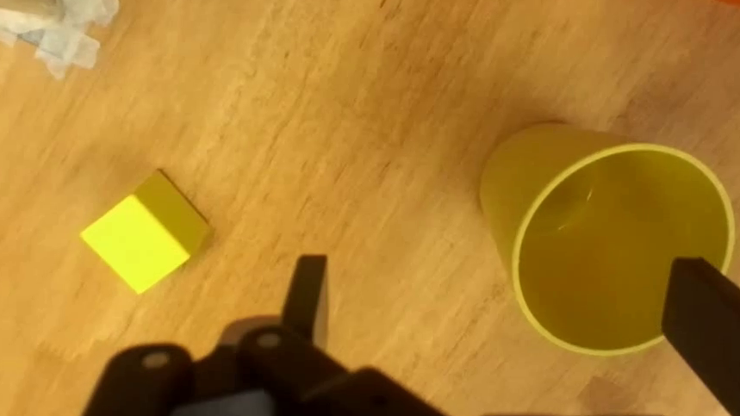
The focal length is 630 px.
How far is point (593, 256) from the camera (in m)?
0.28
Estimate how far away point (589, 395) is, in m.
0.33
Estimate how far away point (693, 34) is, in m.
0.28
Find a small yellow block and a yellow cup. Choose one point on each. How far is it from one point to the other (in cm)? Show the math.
Small yellow block: at (146, 237), depth ~ 24.9 cm
Yellow cup: at (605, 207), depth ~ 28.2 cm
Gap across the image ~ 19.3 cm
Depth gap = 28.2 - 24.9 = 3.3 cm
Total distance = sqrt(gap across the image**2 + depth gap**2) = sqrt(19.3**2 + 3.3**2) = 19.6 cm
